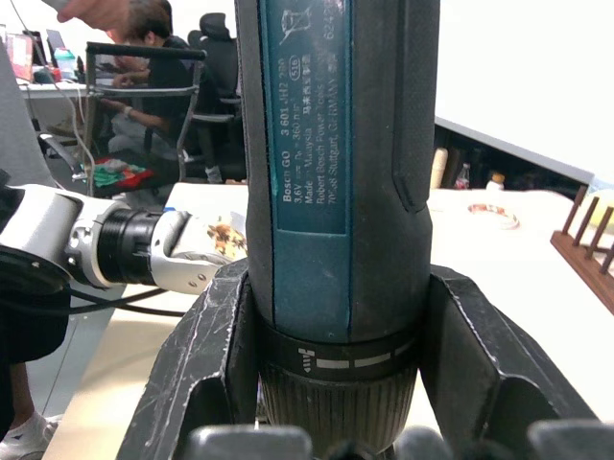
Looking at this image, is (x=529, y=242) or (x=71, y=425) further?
(x=529, y=242)

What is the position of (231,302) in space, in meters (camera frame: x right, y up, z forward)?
(-0.014, -0.014, 0.069)

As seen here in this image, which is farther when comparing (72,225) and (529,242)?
(529,242)

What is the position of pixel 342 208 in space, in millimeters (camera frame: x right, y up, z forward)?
(6, 3, 64)

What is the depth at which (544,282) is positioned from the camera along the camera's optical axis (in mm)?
481

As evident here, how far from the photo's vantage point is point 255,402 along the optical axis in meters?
0.075

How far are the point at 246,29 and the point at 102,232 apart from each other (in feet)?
0.850

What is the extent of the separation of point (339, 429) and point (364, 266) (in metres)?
0.038

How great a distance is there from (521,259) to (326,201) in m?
0.558

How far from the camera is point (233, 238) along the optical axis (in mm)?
272

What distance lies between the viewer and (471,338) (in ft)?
0.206

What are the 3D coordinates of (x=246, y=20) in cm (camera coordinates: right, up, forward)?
(-1.0, 3.4, 6.2)

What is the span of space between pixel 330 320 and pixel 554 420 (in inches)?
1.44

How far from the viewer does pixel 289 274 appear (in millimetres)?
69

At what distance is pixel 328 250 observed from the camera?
6.6 cm

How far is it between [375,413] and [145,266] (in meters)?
0.236

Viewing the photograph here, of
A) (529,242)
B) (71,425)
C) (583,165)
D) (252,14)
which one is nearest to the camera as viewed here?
(252,14)

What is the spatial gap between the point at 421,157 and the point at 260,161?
2.8 cm

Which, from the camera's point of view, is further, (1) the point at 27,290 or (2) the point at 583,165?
(2) the point at 583,165

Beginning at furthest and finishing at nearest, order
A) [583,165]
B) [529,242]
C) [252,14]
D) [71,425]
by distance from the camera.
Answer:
1. [583,165]
2. [529,242]
3. [71,425]
4. [252,14]

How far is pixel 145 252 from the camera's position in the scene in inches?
10.66

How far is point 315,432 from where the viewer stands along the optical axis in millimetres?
80

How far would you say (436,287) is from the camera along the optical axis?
0.077 meters
